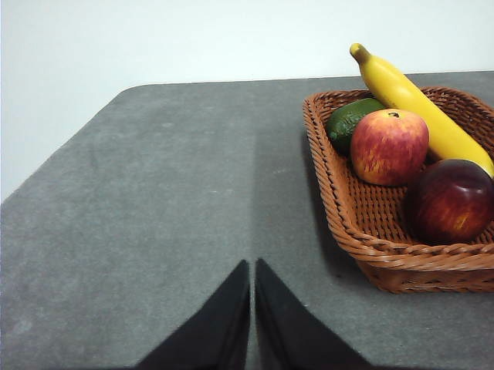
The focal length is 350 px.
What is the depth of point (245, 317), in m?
0.11
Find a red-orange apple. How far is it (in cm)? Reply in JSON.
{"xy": [387, 146], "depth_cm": 31.2}
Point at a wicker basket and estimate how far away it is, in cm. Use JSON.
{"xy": [386, 257], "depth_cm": 20.5}
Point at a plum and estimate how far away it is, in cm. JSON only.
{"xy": [450, 200], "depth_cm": 24.5}
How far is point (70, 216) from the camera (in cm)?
34.5
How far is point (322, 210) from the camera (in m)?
0.34
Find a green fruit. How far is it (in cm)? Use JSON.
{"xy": [348, 122], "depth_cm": 37.6}
